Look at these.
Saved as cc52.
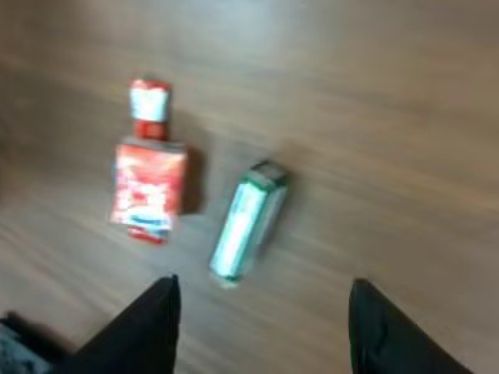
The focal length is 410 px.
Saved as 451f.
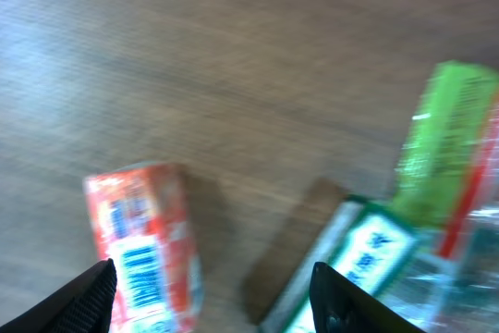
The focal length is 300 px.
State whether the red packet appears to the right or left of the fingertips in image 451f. left
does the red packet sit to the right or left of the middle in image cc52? left
